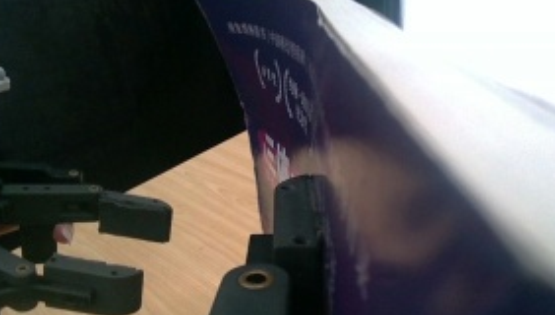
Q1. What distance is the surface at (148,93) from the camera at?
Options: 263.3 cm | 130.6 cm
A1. 130.6 cm

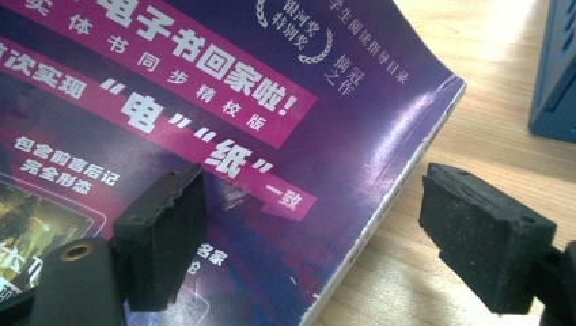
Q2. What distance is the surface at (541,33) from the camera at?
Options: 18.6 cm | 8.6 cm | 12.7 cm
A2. 18.6 cm

